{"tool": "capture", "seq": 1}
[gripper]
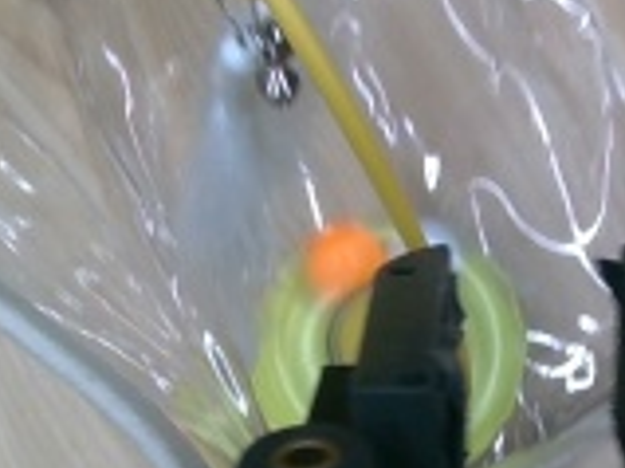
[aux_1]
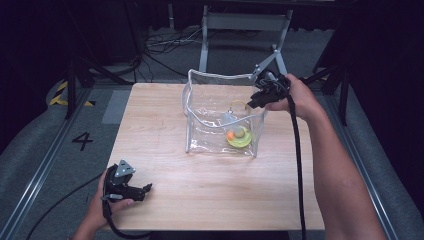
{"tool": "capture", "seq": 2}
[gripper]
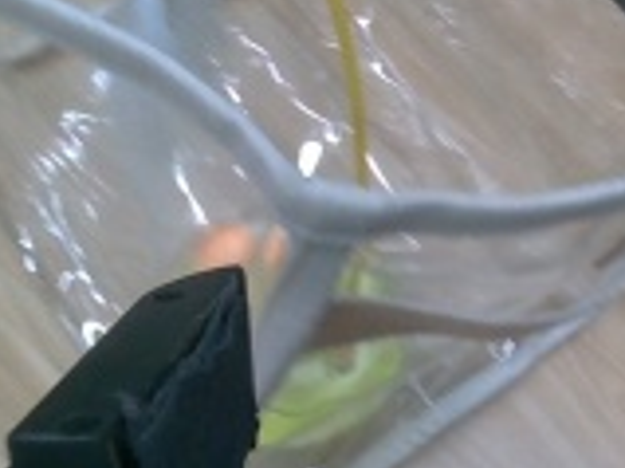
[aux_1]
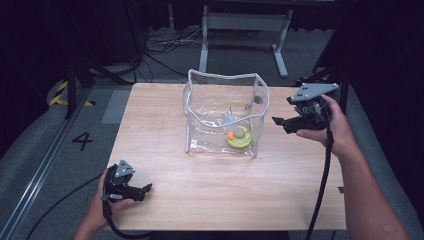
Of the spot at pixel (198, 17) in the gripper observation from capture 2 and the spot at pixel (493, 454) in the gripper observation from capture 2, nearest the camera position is the spot at pixel (493, 454) in the gripper observation from capture 2.
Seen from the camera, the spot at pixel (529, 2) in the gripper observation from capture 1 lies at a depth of 13.3 inches.
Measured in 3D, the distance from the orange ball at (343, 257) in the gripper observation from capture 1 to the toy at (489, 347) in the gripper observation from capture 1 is 2.2 inches.
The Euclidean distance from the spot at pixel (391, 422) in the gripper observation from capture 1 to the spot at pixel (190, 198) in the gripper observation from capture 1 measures 10.0 inches.
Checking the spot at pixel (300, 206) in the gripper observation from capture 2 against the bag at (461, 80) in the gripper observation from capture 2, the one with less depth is the spot at pixel (300, 206) in the gripper observation from capture 2.
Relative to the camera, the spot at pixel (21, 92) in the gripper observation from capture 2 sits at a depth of 15.5 inches.
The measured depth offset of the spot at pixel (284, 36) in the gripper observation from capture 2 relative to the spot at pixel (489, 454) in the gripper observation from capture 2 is 3.7 inches.
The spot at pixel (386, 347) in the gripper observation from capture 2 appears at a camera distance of 13.9 inches.
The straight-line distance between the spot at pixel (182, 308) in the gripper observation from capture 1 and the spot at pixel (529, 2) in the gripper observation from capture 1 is 7.1 inches.
